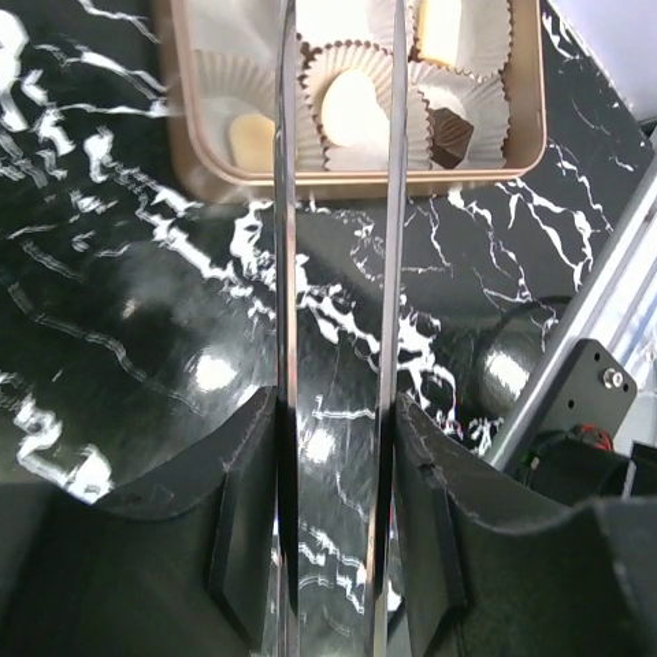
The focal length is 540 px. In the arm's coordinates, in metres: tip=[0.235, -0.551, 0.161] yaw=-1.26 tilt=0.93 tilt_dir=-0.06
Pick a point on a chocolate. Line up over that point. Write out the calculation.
Chocolate: pixel (453, 130)
Spot straight below the gripper: (219, 363)
Error right in the picture ≈ 0.125 m
Error up in the picture ≈ 0.132 m
Picture right, in the arm's axes = (cos(yaw), sin(yaw)) = (cos(-1.26), sin(-1.26)) = (0.306, -0.952)
Picture up, in the arm's axes = (-sin(yaw), cos(yaw)) = (0.952, 0.306)
Move = error right * picture right + error up * picture up = 0.125 * (0.306, -0.952) + 0.132 * (0.952, 0.306) = (0.164, -0.079) m
New position = tip + move = (0.235, -0.551) + (0.164, -0.079) = (0.399, -0.630) m
Length of the move = sqrt(0.164^2 + (-0.079)^2) = 0.182 m
Lined up before moving (within 0.02 m)? 0.182 >= 0.02, so no
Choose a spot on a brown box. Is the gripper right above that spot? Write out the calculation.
Brown box: pixel (185, 129)
Spot straight below the gripper: (219, 363)
Error right in the picture ≈ -0.027 m
Error up in the picture ≈ 0.099 m
Picture right, in the arm's axes = (cos(yaw), sin(yaw)) = (cos(-1.26), sin(-1.26)) = (0.306, -0.952)
Picture up, in the arm's axes = (-sin(yaw), cos(yaw)) = (0.952, 0.306)
Move = error right * picture right + error up * picture up = -0.027 * (0.306, -0.952) + 0.099 * (0.952, 0.306) = (0.086, 0.056) m
New position = tip + move = (0.235, -0.551) + (0.086, 0.056) = (0.321, -0.495) m
Length of the move = sqrt(0.086^2 + 0.056^2) = 0.103 m
Lined up (within 0.02 m)? 0.103 >= 0.02, so no
